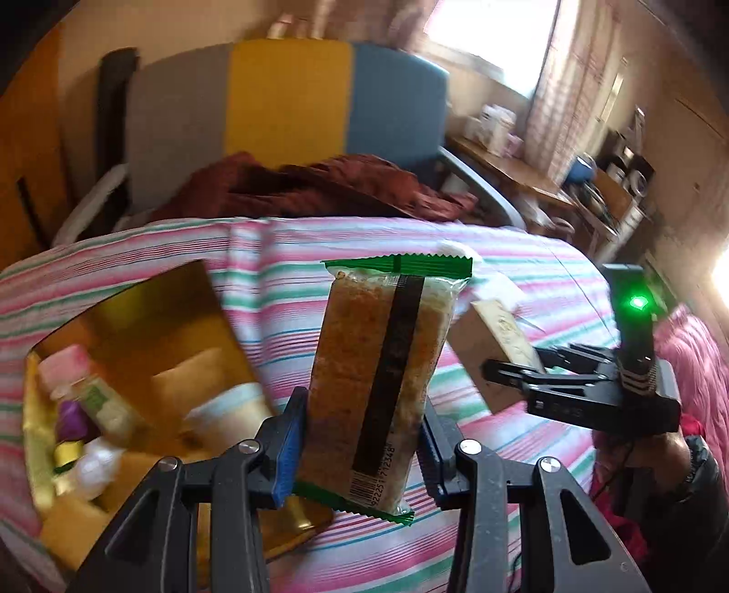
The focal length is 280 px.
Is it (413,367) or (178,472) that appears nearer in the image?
(178,472)

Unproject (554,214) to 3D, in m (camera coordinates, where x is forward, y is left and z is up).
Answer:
(1.082, -0.981, 0.521)

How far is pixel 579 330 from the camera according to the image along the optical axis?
395 mm

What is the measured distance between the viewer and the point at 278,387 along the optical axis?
250 millimetres

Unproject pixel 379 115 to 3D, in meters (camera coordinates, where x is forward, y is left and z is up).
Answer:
(0.744, -0.071, 0.669)

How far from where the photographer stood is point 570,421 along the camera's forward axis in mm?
134

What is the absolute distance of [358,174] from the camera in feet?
1.71

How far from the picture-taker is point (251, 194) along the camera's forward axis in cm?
48.9

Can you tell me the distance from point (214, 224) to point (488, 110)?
1.28m

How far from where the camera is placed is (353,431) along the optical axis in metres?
0.09

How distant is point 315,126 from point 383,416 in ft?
2.98

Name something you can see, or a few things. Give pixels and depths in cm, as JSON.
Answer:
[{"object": "open gold-lined box", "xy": [137, 320], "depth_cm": 25.1}, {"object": "cracker packet", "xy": [383, 388], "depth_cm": 9.4}]

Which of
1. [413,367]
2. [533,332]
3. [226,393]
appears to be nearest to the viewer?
[413,367]

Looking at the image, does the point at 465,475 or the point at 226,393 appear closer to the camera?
the point at 465,475

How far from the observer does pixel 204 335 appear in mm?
266

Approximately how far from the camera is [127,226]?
2.138 ft

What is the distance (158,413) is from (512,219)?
2.799 ft

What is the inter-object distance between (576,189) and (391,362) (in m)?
2.05
